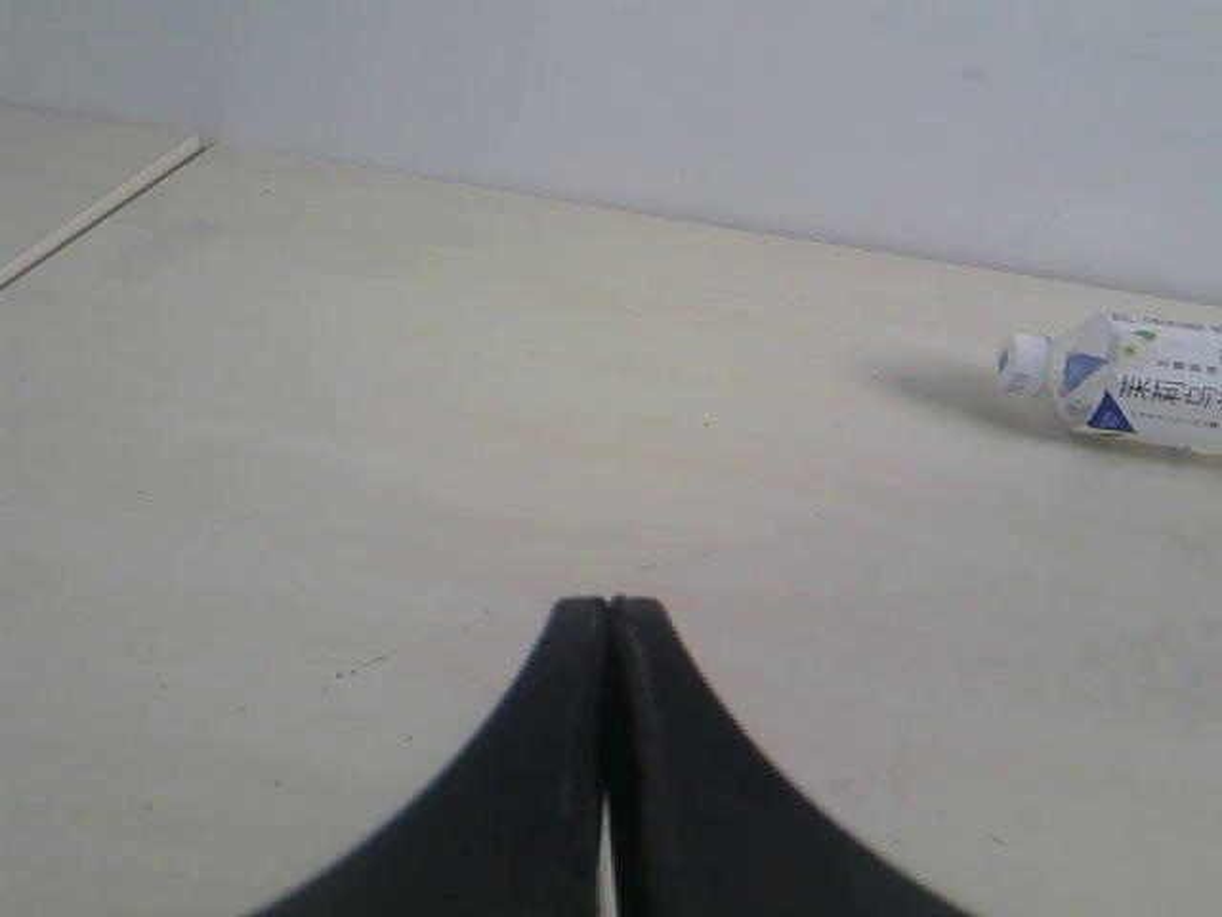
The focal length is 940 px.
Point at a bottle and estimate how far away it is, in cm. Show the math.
Position in the image: (1131, 377)
Endpoints: (1105, 434), (1119, 315)
Apparent size = √((1119 - 1105)² + (434 - 315)²) = 120 px
Real size ≈ 5.9 cm
Distance = focal length × real size / apparent size = 940 × 5.9 / 120 = 46.2 cm
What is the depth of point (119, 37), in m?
0.657
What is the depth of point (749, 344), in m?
0.536
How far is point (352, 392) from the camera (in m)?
0.460
